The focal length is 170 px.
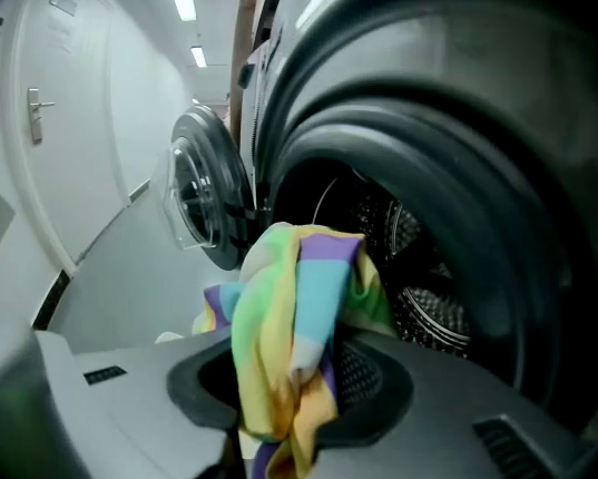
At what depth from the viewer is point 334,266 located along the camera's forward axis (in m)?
0.092

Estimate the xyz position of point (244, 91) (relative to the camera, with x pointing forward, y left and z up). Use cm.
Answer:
(65.0, 26.4, 73.0)

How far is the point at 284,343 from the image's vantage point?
70 mm

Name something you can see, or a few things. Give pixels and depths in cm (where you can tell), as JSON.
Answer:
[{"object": "dark drum", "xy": [417, 283]}, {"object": "multicoloured cloth", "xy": [294, 295], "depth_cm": 8.3}]

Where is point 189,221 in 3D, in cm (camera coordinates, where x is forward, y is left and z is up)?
(34.9, 25.4, 4.4)

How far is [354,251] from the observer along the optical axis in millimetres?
97

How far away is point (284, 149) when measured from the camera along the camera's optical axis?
15.9cm

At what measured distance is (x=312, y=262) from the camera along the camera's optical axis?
96 mm

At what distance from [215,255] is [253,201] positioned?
0.896 feet

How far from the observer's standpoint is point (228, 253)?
407 mm

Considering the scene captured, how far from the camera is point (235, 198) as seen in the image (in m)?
0.301

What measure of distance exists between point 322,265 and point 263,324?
4.5cm

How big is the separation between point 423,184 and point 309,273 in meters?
0.069

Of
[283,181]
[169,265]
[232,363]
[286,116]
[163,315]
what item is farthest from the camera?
[169,265]

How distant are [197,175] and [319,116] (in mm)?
320

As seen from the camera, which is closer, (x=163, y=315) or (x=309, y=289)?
(x=309, y=289)

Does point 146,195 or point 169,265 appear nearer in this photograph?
point 169,265

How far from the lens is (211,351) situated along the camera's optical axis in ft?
0.194
